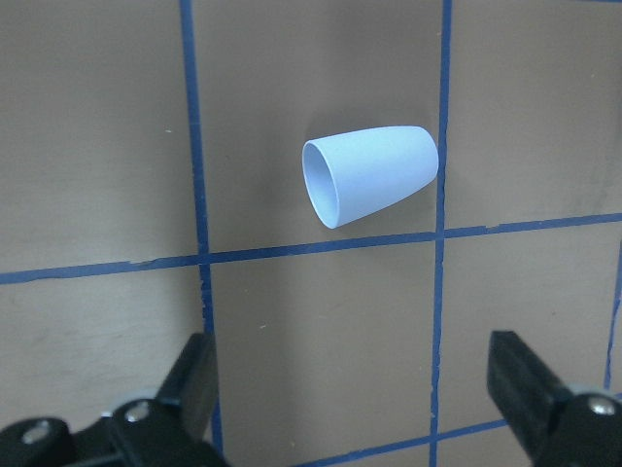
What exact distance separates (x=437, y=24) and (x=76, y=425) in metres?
0.503

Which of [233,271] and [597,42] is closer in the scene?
[233,271]

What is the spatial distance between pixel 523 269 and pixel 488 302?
5.4cm

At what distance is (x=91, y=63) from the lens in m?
0.366

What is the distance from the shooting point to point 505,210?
489mm

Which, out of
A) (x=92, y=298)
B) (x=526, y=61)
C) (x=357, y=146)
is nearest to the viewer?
(x=357, y=146)

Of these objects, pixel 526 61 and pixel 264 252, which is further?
pixel 526 61

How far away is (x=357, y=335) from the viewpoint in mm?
472

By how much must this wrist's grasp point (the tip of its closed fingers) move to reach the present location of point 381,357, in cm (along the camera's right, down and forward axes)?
(5.5, 9.5, 32.4)

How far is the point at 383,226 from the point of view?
1.499 ft

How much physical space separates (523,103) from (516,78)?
27 millimetres

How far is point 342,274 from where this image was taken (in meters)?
0.455

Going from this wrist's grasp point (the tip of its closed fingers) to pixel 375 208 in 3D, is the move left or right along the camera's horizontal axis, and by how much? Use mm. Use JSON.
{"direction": "right", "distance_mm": 37}

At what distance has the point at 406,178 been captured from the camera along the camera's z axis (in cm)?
38.6

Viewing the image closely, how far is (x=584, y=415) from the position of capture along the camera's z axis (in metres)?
0.096

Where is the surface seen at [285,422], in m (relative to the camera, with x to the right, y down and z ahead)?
(-0.035, 0.197, 0.469)

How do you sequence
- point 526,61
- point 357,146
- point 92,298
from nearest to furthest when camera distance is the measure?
point 357,146 → point 92,298 → point 526,61

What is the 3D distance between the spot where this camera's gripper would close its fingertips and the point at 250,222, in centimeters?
27.8

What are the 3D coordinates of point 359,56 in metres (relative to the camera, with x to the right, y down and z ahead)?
(0.037, -0.161, 0.419)

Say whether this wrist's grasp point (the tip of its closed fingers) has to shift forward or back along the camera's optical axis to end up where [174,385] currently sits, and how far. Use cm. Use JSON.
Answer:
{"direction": "back", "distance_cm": 4.8}

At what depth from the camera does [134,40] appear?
1.217 feet

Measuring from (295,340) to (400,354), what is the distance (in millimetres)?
119

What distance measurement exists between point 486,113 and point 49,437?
46.2 centimetres

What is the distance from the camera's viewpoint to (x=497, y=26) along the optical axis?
447 millimetres

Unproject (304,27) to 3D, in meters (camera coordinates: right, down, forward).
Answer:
(-0.013, -0.181, 0.402)

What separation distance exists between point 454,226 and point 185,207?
271 mm
